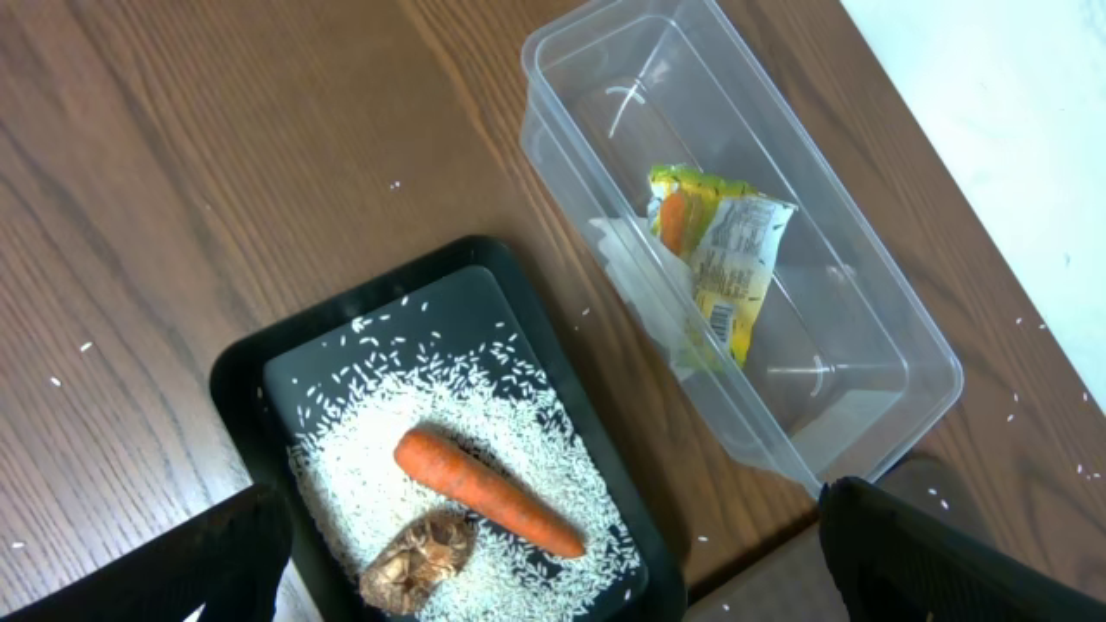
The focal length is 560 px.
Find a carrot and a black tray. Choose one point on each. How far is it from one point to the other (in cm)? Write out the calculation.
Carrot: at (432, 458), depth ≈ 33.2 cm
Black tray: at (260, 429), depth ≈ 33.5 cm
Offset in the image plane ≈ 10.6 cm
Depth offset = 33.5 - 33.2 = 0.3 cm
Total distance = √(offset in the image plane² + depth offset²) = √(10.6² + 0.3²) = 10.6 cm
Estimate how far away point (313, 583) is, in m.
0.321
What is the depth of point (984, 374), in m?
0.466
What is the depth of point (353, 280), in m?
0.368
